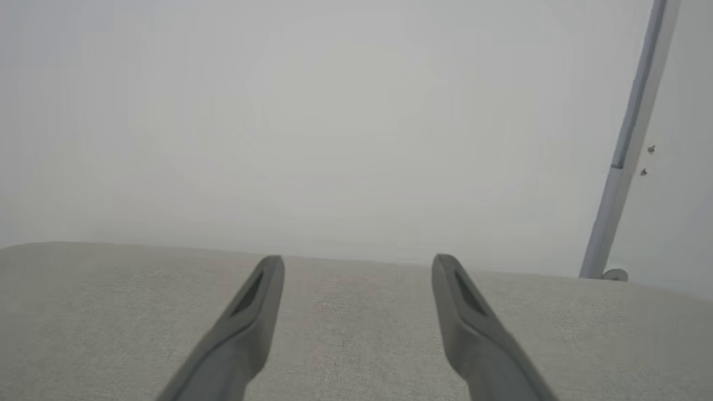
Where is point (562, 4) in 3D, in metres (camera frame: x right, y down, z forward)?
(0.272, -0.258, 0.483)

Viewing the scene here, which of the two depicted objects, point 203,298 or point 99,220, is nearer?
point 203,298

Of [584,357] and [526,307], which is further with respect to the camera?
[526,307]

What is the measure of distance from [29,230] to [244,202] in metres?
0.516

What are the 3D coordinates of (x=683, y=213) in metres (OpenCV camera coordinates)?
(0.559, 0.022, 0.625)

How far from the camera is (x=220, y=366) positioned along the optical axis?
7.7 centimetres

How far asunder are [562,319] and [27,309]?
1.950ft

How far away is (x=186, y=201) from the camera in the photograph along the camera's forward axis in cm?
67.0

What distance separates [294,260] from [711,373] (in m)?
0.448

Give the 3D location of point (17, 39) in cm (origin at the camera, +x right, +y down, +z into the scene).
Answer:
(-58.2, -27.7, 60.0)

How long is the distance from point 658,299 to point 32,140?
102.6cm

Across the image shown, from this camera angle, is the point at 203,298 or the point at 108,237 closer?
the point at 203,298

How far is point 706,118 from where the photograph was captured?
22.21 inches

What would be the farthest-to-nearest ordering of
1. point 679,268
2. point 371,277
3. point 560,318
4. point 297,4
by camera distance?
point 679,268 > point 297,4 > point 371,277 > point 560,318

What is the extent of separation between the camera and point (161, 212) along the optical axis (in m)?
0.687

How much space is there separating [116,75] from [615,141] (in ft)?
2.585

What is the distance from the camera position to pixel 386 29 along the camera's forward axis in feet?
1.716

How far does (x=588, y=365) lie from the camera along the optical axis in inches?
12.87

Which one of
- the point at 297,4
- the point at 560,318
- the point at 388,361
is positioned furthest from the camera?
the point at 297,4

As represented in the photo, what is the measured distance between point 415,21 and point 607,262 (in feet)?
1.789

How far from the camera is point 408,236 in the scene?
2.088ft

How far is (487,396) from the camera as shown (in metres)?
0.068

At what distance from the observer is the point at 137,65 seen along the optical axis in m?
0.589
